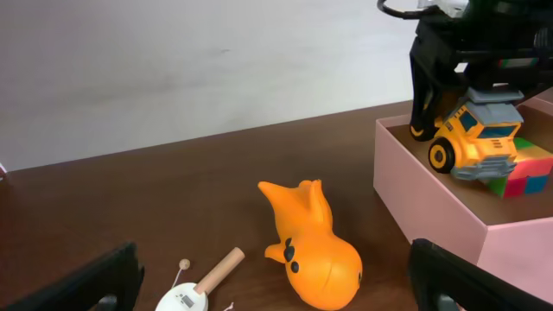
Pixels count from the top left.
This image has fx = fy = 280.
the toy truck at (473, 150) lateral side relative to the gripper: right
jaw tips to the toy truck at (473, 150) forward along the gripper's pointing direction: 0.14 m
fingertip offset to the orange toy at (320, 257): right 0.03 m / down 0.10 m / forward 0.09 m
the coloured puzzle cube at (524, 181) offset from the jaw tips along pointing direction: 0.20 m
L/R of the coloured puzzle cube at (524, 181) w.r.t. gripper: right
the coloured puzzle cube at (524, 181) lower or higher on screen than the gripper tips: higher
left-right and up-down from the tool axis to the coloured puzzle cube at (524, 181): right 0.28 m / down 0.09 m
